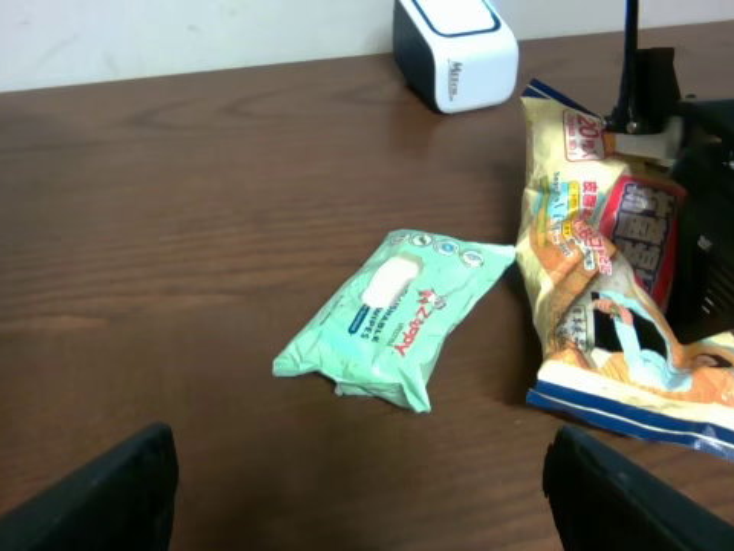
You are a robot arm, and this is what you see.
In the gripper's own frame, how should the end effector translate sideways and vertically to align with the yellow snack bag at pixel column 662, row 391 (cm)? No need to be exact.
13 cm to the right and 6 cm down
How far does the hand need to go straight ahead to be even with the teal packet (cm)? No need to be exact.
13 cm
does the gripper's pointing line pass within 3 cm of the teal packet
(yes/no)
no
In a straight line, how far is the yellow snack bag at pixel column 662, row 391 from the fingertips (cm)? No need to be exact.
18 cm
